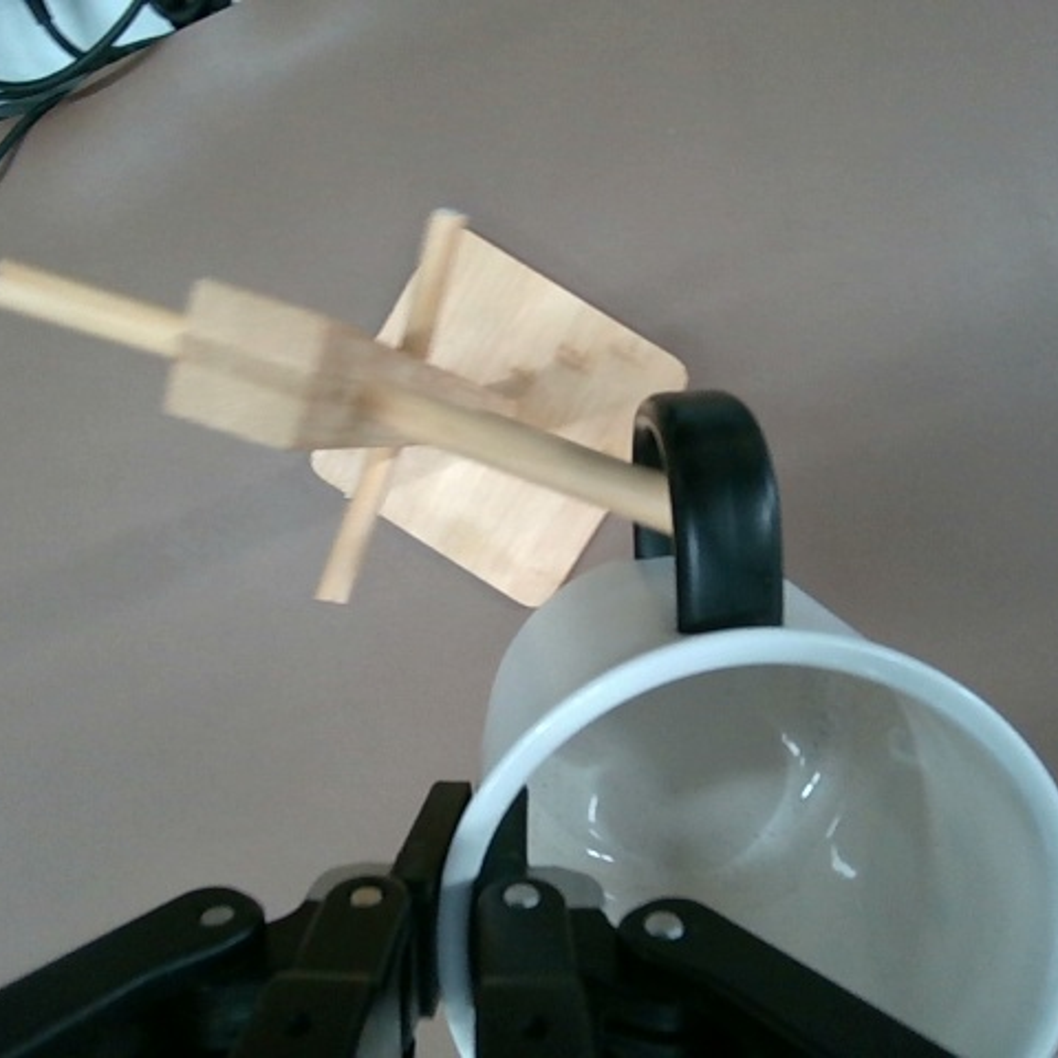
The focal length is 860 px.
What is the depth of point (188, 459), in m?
0.510
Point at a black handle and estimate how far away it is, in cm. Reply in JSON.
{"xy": [702, 439], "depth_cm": 13.4}
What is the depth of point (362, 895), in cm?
11.8
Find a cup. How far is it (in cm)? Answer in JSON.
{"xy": [765, 765], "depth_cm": 20.5}
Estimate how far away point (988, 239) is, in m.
0.452
